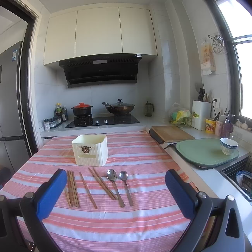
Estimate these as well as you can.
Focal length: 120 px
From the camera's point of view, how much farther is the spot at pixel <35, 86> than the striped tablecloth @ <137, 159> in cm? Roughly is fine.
24 centimetres
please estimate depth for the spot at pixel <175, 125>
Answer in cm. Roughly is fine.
105 centimetres
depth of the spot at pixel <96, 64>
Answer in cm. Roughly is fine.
122 centimetres
